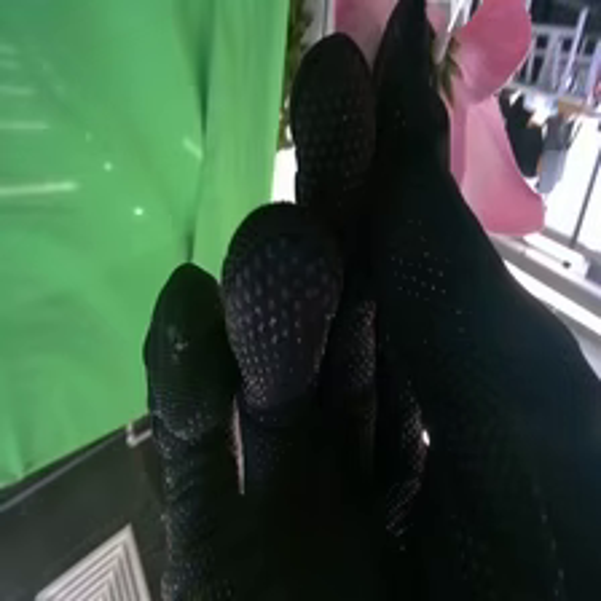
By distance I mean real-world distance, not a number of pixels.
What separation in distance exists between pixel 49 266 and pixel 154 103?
1.508ft

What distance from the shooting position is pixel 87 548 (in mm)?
2169

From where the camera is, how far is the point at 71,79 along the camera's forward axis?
87.9cm

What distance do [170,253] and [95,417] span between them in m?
0.486

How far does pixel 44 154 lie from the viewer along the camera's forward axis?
89.2 centimetres

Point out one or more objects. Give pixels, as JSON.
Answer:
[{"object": "pink flower", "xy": [500, 167]}]

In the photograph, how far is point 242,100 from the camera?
1.249 metres

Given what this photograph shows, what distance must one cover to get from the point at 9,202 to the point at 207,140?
60.2 centimetres

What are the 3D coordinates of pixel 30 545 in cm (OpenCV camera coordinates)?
(-189.6, 96.9, 209.6)

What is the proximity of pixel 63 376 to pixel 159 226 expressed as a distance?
46.5 cm

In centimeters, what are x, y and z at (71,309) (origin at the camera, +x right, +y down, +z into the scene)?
(-82.9, 2.3, 107.2)

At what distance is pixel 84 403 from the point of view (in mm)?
1182

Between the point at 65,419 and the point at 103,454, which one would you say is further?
the point at 103,454

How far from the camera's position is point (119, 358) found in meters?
1.222

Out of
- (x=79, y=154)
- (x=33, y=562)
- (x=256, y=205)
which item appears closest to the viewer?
(x=79, y=154)

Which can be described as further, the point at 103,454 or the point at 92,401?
the point at 103,454

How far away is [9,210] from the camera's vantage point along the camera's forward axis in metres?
0.886

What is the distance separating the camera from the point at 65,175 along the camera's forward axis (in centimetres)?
94.2
